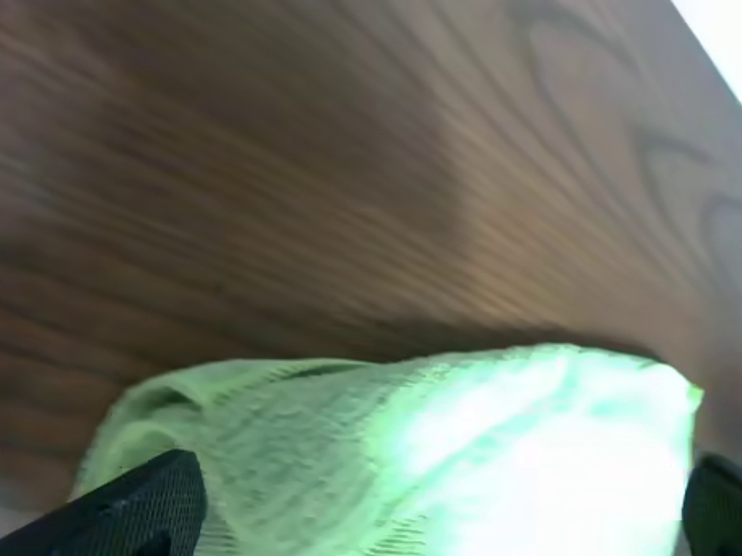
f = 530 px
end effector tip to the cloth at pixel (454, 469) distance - 9.1 cm.
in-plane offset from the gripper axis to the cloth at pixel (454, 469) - Right by 0.6 cm and down by 6.2 cm.
